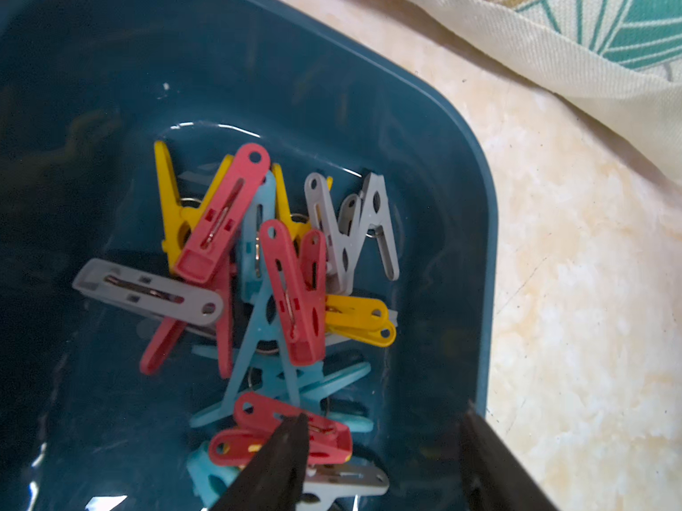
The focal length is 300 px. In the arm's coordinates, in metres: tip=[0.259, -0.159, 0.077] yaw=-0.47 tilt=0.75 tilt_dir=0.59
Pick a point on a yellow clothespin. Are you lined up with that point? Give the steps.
Yellow clothespin: at (180, 216)
Going straight down, the gripper lands at: (336, 394)
Offset right in the image ≈ -0.071 m
Offset up in the image ≈ 0.073 m
Image right, in the arm's axes = (cos(yaw), sin(yaw)) = (cos(-0.47), sin(-0.47)) = (0.892, -0.453)
Image up, in the arm's axes = (-sin(yaw), cos(yaw)) = (0.453, 0.892)
Move = offset right × image right + offset up × image up = -0.071 × (0.892, -0.453) + 0.073 × (0.453, 0.892) = (-0.030, 0.097) m
Goal = tip + move = (0.259, -0.159) + (-0.030, 0.097) = (0.229, -0.062) m
Length of the move = √((-0.030)² + 0.097²) = 0.102 m
Lined up (within 0.02 m)? 0.102 ≥ 0.02, so no
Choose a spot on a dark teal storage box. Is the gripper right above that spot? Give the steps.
Dark teal storage box: at (80, 80)
Going straight down, the gripper lands at: (336, 394)
Offset right in the image ≈ -0.096 m
Offset up in the image ≈ 0.105 m
Image right, in the arm's axes = (cos(yaw), sin(yaw)) = (cos(-0.47), sin(-0.47)) = (0.892, -0.453)
Image up, in the arm's axes = (-sin(yaw), cos(yaw)) = (0.453, 0.892)
Move = offset right × image right + offset up × image up = -0.096 × (0.892, -0.453) + 0.105 × (0.453, 0.892) = (-0.038, 0.137) m
Goal = tip + move = (0.259, -0.159) + (-0.038, 0.137) = (0.221, -0.022) m
Length of the move = √((-0.038)² + 0.137²) = 0.142 m
Lined up (within 0.02 m)? 0.142 ≥ 0.02, so no
